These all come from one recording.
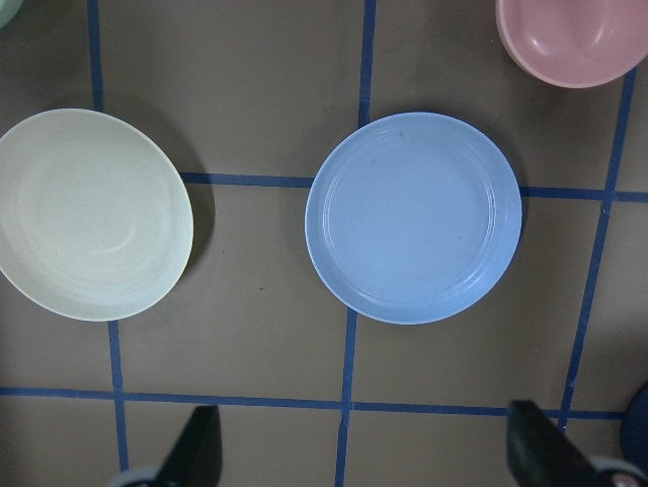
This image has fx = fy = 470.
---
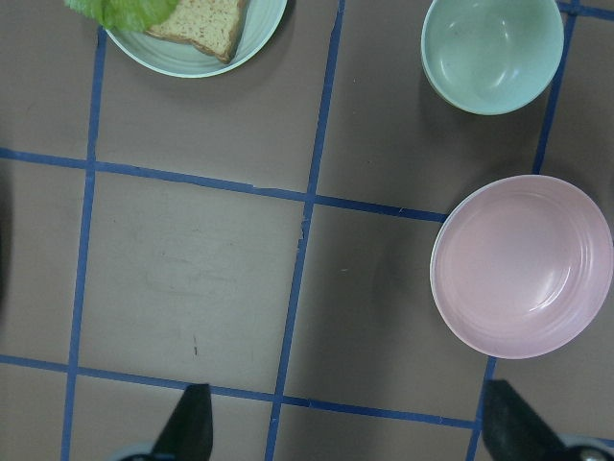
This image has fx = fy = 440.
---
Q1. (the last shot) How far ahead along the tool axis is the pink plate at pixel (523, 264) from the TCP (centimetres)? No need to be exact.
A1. ~34 cm

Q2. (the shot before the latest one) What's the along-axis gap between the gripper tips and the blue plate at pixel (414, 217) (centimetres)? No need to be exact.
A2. ~30 cm

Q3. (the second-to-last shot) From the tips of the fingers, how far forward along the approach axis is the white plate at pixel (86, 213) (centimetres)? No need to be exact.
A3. ~30 cm

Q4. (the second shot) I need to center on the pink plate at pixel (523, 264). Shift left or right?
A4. right

